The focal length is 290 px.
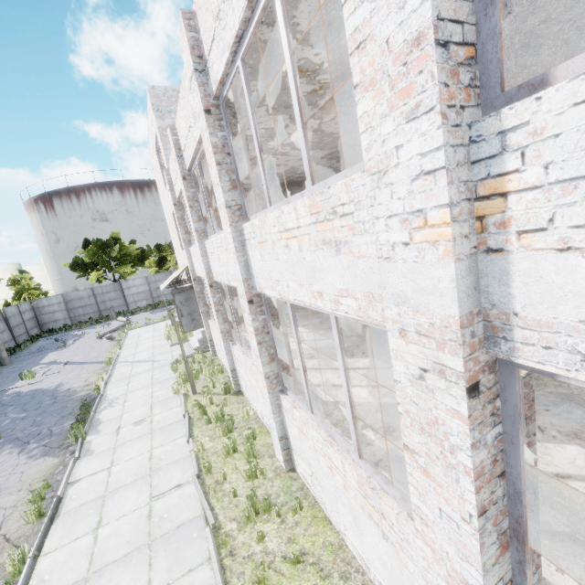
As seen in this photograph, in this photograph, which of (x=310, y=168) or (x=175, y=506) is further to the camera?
(x=175, y=506)

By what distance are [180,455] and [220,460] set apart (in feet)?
4.16

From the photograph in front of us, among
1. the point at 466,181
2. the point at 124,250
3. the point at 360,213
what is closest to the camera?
the point at 466,181

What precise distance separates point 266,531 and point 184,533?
1.62m

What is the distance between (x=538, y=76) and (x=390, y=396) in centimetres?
617

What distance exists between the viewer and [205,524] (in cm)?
562

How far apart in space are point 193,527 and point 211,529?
44cm

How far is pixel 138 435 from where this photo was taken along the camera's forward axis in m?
9.02

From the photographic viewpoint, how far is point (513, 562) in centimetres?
211

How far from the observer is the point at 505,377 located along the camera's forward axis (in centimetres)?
182

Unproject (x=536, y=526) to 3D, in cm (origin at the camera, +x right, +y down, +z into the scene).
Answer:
(187, 179, 224)

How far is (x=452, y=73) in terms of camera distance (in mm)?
1454

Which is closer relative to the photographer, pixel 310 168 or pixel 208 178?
pixel 310 168

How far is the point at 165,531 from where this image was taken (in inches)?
222

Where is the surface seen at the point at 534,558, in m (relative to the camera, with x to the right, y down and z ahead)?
(1.88, 2.06, 2.27)

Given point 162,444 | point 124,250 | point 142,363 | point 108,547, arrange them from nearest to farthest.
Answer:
point 108,547 < point 162,444 < point 142,363 < point 124,250

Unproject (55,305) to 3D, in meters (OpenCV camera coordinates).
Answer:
(-26.41, 1.48, 32.56)

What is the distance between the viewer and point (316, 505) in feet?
18.2

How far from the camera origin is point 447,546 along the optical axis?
2227 millimetres

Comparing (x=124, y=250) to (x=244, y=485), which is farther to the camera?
(x=124, y=250)

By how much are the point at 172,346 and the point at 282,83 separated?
51.2 feet

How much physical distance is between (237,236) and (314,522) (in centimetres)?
540

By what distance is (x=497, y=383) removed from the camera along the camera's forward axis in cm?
186
